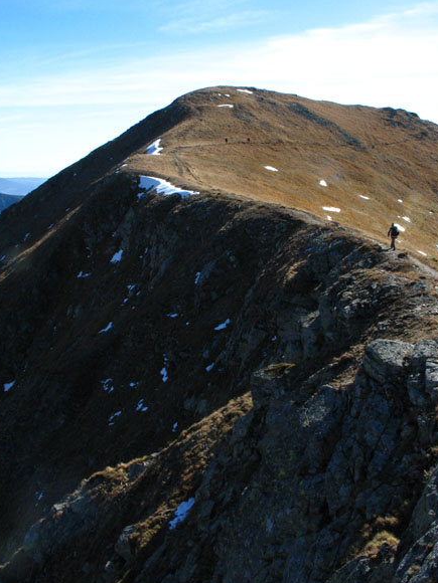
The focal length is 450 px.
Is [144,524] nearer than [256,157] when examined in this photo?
Yes

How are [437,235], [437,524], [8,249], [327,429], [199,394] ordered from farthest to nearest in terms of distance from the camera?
[8,249]
[437,235]
[199,394]
[327,429]
[437,524]

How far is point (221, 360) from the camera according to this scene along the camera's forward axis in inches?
1091

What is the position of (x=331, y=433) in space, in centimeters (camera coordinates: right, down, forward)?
(323, 406, 1296)

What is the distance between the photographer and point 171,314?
35.2m

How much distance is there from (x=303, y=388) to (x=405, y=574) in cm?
710

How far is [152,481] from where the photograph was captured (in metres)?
21.1

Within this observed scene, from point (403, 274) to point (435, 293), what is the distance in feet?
7.25

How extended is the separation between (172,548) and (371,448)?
337 inches

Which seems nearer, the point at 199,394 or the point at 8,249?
the point at 199,394

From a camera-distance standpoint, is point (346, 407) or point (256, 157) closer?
point (346, 407)

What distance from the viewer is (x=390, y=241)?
135ft

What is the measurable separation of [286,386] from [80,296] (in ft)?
120

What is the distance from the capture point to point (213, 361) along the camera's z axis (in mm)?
28575

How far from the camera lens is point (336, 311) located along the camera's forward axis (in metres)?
19.1

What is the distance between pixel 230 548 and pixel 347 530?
15.2ft

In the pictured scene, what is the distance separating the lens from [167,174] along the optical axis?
174 ft

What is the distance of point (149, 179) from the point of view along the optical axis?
52.5 meters

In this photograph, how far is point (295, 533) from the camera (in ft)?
39.5

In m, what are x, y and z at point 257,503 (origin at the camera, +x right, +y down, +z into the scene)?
(1.15, 6.31, 13.73)

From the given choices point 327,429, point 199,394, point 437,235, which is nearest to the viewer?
point 327,429

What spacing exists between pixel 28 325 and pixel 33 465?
19.6 meters

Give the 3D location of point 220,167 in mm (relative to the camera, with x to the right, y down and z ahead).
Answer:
(147, -16527, 58929)
